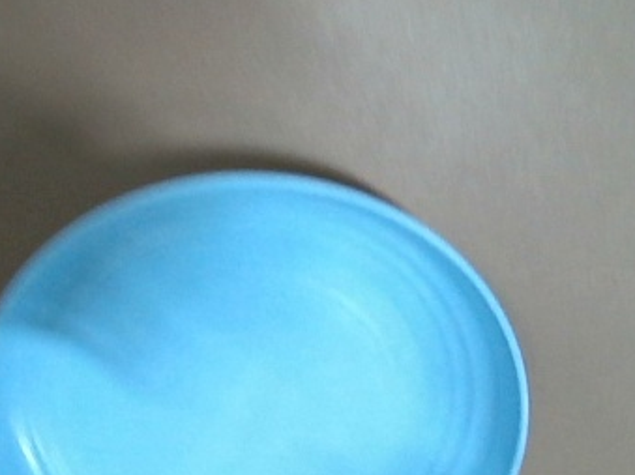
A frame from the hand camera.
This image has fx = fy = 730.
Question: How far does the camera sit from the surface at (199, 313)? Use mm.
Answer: 250

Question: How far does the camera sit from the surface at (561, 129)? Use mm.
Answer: 250

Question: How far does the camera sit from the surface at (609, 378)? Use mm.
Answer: 284

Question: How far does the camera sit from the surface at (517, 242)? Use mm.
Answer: 261

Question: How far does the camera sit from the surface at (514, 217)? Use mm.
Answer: 258

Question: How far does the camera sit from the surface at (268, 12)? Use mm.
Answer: 226

